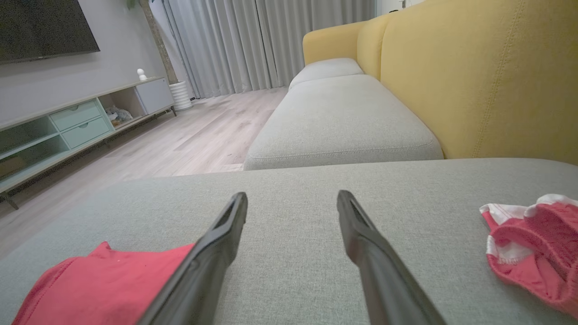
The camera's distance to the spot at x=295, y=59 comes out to 3.28 m.
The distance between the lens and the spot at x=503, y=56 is 0.40 m.
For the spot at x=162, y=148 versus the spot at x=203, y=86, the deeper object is the spot at x=203, y=86.
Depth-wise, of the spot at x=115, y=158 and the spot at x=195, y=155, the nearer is the spot at x=195, y=155.
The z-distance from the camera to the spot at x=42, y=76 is 1.76 m.
